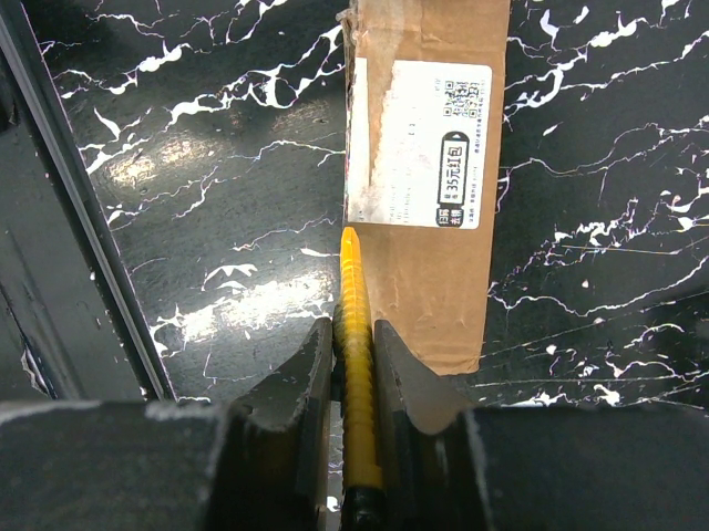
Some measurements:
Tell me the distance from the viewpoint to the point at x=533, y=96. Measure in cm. I'd say 26.8 centimetres.
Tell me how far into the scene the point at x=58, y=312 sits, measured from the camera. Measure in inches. Around 11.5 inches.
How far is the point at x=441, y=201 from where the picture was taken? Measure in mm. Depth: 207 millimetres.
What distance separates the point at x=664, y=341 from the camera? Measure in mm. The depth is 289 millimetres.
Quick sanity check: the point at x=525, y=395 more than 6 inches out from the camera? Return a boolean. true
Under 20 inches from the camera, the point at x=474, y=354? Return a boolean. true
